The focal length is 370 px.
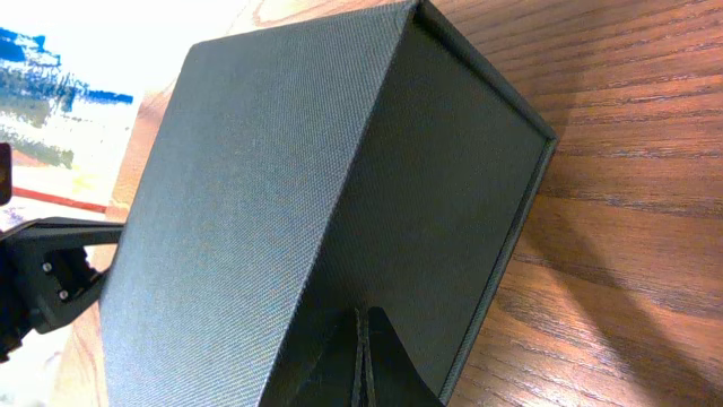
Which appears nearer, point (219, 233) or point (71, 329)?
point (219, 233)

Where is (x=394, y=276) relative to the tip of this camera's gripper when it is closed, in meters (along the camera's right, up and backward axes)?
(0.010, 0.014, -0.006)

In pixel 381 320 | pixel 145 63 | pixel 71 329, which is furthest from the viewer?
pixel 145 63

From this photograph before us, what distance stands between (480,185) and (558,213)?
0.034 m

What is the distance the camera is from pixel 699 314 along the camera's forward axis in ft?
0.308

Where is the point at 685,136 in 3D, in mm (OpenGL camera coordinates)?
(95, 19, -105)

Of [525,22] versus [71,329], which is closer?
[525,22]

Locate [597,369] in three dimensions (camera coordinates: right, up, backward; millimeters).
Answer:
(70, -49, -106)

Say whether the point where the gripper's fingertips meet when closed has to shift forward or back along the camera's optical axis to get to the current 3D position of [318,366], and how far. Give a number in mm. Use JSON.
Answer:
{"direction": "back", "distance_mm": 31}

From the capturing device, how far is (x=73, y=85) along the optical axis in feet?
3.221

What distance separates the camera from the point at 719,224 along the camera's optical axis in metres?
0.096

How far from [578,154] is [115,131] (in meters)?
1.216

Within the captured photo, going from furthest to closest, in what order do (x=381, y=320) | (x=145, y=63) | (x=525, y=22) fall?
(x=145, y=63)
(x=525, y=22)
(x=381, y=320)

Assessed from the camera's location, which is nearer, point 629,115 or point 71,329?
point 629,115

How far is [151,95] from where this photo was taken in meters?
0.777

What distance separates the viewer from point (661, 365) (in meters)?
0.097

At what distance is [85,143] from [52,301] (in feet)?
3.223

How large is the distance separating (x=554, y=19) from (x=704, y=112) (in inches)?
2.59

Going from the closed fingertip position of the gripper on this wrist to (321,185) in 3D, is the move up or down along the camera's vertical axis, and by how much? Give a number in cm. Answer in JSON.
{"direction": "up", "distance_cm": 3.9}

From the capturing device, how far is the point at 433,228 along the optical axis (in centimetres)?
10.6

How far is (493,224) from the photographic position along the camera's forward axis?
12.4cm

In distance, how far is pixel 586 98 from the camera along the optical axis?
5.03 inches

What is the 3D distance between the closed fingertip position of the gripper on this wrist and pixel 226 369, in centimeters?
3.6

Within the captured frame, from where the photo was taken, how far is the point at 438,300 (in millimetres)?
116

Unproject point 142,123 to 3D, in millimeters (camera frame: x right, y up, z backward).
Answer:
(-456, 166, -772)

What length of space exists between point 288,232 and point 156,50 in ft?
3.300

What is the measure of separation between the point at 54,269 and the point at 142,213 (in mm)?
88
